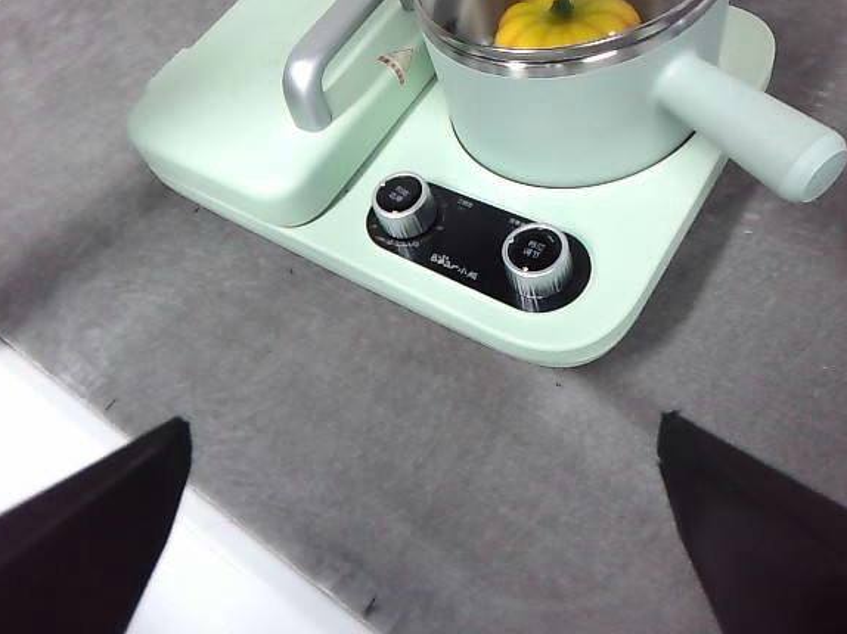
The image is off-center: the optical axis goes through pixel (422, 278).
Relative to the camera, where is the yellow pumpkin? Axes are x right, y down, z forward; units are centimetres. (8.2, -14.2, 35.8)
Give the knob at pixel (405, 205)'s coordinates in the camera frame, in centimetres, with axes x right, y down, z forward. (-0.9, -4.0, 36.2)
